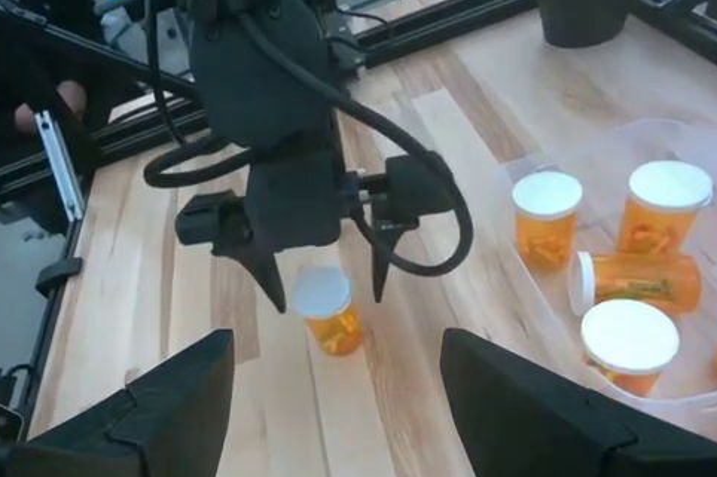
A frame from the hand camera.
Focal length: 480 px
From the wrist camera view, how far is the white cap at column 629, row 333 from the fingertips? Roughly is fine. The gap between the jaw tips and the white cap at column 629, row 333 is about 23 cm.
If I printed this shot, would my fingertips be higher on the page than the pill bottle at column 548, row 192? No.
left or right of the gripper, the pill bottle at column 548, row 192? The pill bottle at column 548, row 192 lies to the gripper's right.
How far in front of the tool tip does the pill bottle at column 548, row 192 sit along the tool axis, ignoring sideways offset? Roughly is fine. The forward distance from the fingertips along the approach axis to the pill bottle at column 548, row 192 is 24 cm.
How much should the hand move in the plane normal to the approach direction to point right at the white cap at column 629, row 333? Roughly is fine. To line the gripper up with the white cap at column 629, row 333 in its own frame, it should move 17 cm to the right and 7 cm down.
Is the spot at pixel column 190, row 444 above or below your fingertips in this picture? In the picture, the spot at pixel column 190, row 444 is below the fingertips.
